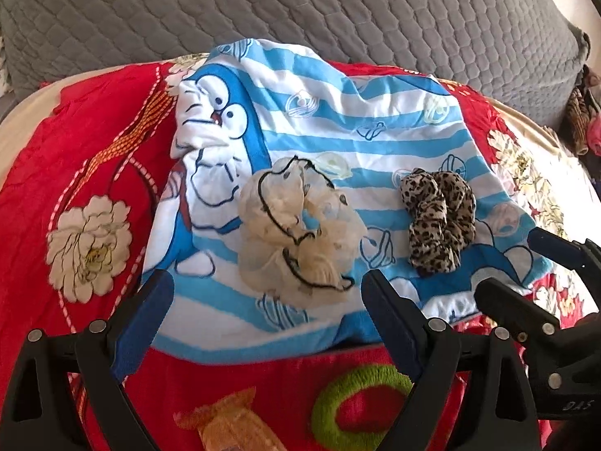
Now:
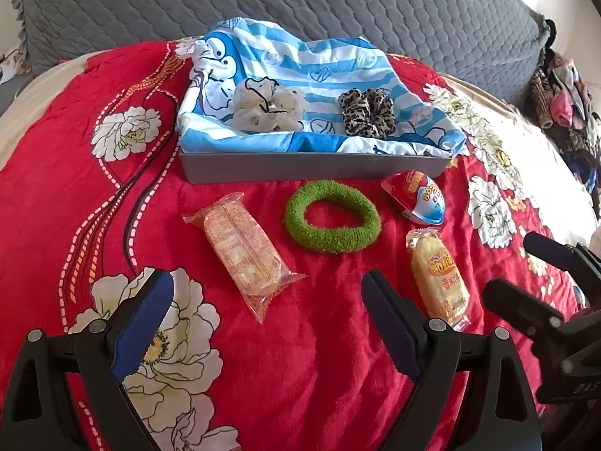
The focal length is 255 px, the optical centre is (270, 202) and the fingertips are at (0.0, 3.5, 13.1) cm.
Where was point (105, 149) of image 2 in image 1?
[63, 276]
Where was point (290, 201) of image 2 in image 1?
[319, 399]
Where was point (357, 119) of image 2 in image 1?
[429, 241]
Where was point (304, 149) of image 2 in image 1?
[351, 341]
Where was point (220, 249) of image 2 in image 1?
out of view
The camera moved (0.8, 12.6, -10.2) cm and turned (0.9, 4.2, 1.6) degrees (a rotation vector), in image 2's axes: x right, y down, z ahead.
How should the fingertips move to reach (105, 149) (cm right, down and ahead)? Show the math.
Match in image 1: (63, 276)
Lens distortion: too large to triangulate
Depth by eye ≈ 23.5 cm
Right of the camera ≈ -18.3 cm
Down from the camera ≈ -5.9 cm
Offset = (right, down, depth) − fingertips = (-18.3, -5.9, 23.5) − (0.0, 3.5, 13.1) = (-18.3, -9.4, 10.4) cm
Would closing now pinch that exact spot? no
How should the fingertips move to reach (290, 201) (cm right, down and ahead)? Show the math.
Match in image 1: (319, 399)
Lens distortion: too large to triangulate
Depth by eye ≈ 21.9 cm
Right of the camera = (x − centre x) × depth / focal length = (290 − 270) × 21.9 / 255 = 1.7 cm
Down from the camera = (y − centre y) × depth / focal length = (201 − 202) × 21.9 / 255 = -0.1 cm
Offset = (right, down, depth) − fingertips = (1.7, -0.1, 21.9) − (0.0, 3.5, 13.1) = (1.7, -3.6, 8.8) cm
Would closing now pinch that exact spot? no
